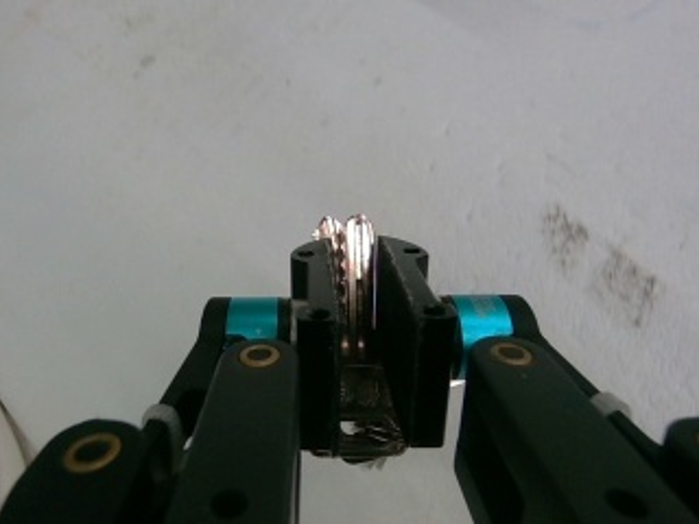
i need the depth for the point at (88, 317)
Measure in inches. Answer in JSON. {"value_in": 8.0}
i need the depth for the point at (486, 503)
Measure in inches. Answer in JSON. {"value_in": 2.8}
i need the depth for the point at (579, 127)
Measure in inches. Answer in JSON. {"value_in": 8.3}
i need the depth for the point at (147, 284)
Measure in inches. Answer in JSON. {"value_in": 8.1}
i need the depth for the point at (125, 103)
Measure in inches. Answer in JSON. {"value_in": 9.5}
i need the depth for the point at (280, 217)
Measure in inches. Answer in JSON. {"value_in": 8.3}
